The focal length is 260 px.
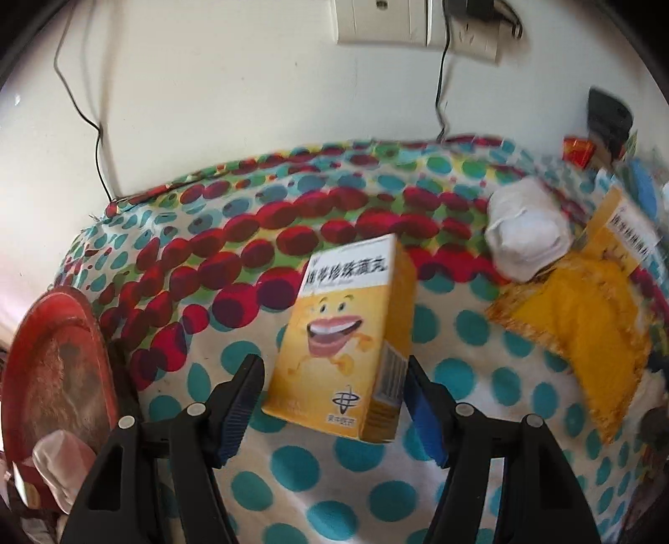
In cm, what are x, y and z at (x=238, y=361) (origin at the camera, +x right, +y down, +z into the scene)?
(-5.2, 4.1, 13.4)

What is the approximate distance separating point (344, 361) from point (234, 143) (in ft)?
0.80

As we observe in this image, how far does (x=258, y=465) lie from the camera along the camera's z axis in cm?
10.4

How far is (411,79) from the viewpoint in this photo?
0.600 ft

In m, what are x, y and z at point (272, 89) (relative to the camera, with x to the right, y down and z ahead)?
(-0.054, -0.185, 0.182)

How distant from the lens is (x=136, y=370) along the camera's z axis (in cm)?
13.3

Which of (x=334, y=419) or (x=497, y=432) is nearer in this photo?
(x=497, y=432)

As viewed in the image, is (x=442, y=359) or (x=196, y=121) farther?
(x=196, y=121)

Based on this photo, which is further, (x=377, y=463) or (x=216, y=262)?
(x=216, y=262)

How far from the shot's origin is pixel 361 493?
0.10 metres

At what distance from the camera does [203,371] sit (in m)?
0.13

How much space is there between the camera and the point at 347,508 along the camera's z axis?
8.8 cm

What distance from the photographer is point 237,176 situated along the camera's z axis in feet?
0.76

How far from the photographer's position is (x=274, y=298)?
158mm

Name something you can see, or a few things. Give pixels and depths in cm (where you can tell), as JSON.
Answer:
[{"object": "polka-dot cloth", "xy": [422, 331], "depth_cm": 13.9}, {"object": "yellow carton", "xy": [341, 335], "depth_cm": 10.0}, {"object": "red tray", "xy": [54, 360]}]

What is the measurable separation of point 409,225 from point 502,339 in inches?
4.08

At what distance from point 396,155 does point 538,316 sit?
7.88 inches

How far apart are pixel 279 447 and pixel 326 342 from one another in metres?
0.06
